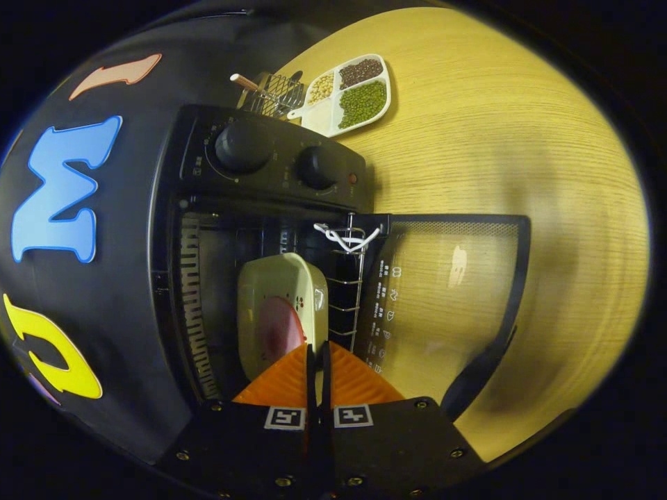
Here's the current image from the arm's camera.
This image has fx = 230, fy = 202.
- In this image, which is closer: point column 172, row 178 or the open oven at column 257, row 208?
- That's point column 172, row 178.
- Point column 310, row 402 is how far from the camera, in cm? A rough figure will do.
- It's 7 cm away.
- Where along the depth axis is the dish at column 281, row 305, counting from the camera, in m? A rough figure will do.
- Maybe 0.16 m.
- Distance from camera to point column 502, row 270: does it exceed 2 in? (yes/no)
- yes
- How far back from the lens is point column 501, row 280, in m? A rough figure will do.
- It's roughly 0.13 m from the lens.
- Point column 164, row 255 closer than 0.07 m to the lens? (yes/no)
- no
